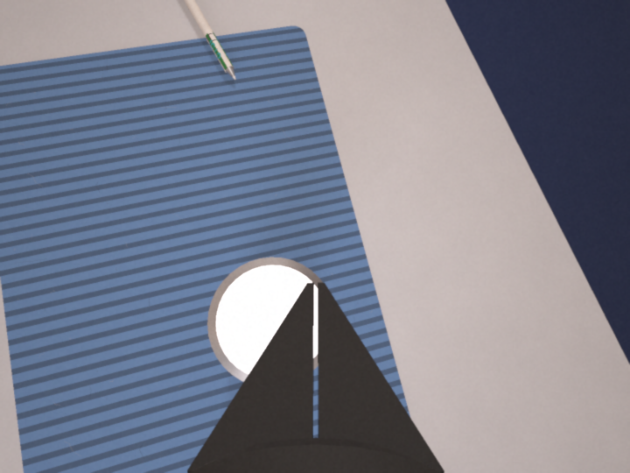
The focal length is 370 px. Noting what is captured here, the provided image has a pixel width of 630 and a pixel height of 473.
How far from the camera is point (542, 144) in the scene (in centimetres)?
133.1

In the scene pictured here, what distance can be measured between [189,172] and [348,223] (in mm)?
133

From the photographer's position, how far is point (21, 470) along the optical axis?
0.807 feet

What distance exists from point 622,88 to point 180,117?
5.767 ft

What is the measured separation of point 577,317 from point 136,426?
13.83 inches

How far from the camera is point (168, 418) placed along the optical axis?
0.858 feet

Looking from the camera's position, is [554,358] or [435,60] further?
[435,60]

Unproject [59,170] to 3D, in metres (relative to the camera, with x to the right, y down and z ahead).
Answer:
(-0.195, -0.050, 0.284)

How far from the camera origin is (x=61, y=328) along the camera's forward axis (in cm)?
26.4

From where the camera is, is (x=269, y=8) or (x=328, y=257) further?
(x=269, y=8)

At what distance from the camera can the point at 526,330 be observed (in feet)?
0.996

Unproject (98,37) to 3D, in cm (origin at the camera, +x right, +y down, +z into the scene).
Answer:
(-17.9, -16.4, 30.8)

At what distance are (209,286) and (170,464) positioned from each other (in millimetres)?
123

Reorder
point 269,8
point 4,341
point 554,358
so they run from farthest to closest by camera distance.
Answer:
point 269,8 → point 554,358 → point 4,341

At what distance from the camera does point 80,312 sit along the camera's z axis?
267mm

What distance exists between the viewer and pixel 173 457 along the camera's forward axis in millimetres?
257

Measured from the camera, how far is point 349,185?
0.309 m
